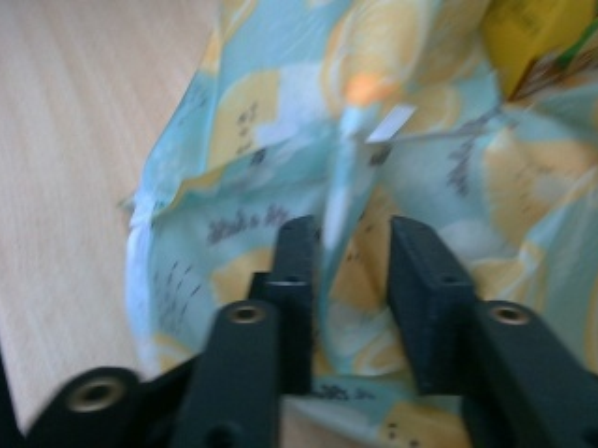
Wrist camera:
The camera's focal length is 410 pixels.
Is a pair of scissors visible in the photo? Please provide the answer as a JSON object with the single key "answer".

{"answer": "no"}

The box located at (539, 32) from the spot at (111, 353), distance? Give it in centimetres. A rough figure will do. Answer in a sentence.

The segment joining the box located at (539, 32) and the spot at (111, 353) has a length of 18 cm.

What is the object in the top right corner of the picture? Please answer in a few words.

A yellow box

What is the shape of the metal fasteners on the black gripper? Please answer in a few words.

Round, ring-like

